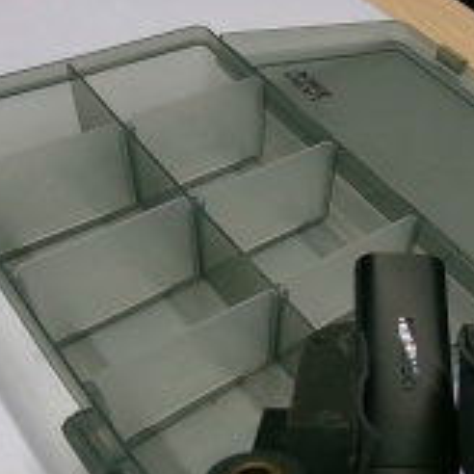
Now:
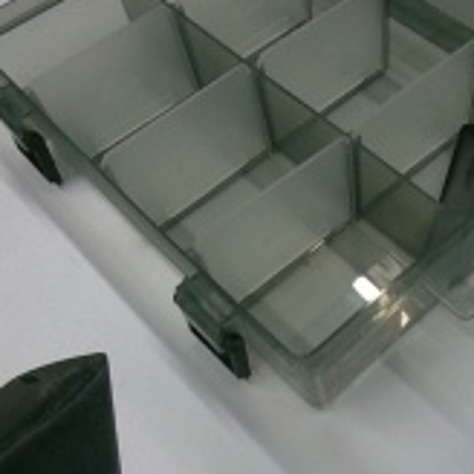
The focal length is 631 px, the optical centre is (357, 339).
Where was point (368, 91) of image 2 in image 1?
[306, 236]
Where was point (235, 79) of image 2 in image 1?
[175, 209]
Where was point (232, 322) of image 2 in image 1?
[119, 466]
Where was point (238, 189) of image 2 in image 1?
[157, 312]
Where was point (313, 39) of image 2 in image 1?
[258, 183]
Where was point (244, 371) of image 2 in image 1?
out of view
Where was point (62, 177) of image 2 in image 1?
out of view
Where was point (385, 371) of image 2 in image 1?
out of view
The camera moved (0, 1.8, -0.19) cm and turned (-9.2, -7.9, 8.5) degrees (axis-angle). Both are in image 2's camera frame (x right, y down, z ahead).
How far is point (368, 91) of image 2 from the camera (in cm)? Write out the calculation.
Match in image 1: (306, 236)
Lens distortion: small
Corrected for the turn = (306, 236) rotated by (9.2, 7.9, -8.5) degrees = (370, 132)
Disparity in y = 132 - 91 = 41 px
Pixels from centre = 132 - 339 = -207 px
Depth = (focal length · move down - pixels from centre · move ahead) / disparity = (631 · 1.8 - (-207) · (-0.19)) / 41 = (1135.8 - 39.33) / 41 = 1096.47 / 41 = 26.7 cm
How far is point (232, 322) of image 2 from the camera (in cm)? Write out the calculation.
Match in image 1: (119, 466)
Lens distortion: small
Corrected for the turn = (119, 466) rotated by (9.2, 7.9, -8.5) degrees = (230, 386)
Disparity in y = 386 - 322 = 64 px
Pixels from centre = 386 - 339 = 47 px
Depth = (focal length · move down - pixels from centre · move ahead) / disparity = (631 · 1.8 - 47 · (-0.19)) / 64 = (1135.8 - (-8.93)) / 64 = 1144.73 / 64 = 17.9 cm
